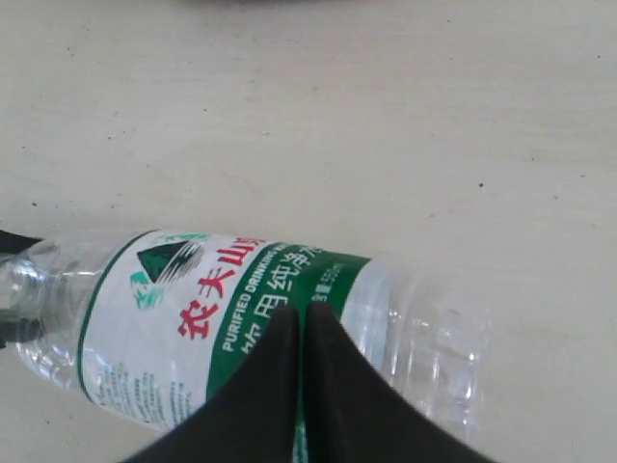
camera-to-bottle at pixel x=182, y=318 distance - 0.139 meters
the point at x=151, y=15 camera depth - 0.291 meters
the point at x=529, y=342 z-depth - 0.171 meters
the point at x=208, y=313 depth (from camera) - 0.136 meters
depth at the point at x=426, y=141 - 0.207 meters
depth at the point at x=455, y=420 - 0.171 meters
